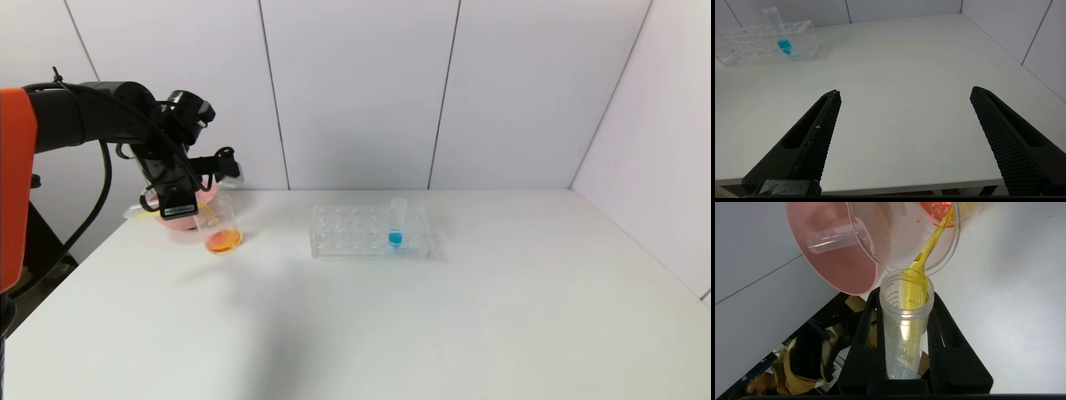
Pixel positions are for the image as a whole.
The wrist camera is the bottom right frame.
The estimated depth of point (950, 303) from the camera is 272 mm.
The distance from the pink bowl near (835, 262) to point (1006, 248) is 232 mm.
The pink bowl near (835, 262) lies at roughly 286 mm from the camera.
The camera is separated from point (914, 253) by 254 mm.
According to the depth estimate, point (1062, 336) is 205 mm from the camera.
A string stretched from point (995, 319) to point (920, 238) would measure 151 mm.
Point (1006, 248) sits 182 mm from the camera.
